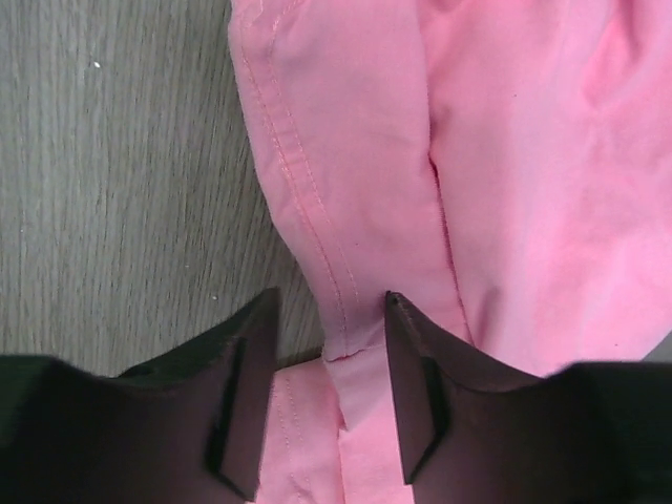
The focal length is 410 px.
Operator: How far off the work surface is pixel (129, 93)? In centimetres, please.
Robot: 0.0
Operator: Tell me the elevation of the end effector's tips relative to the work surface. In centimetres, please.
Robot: 3.2
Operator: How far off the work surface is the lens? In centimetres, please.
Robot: 15.7
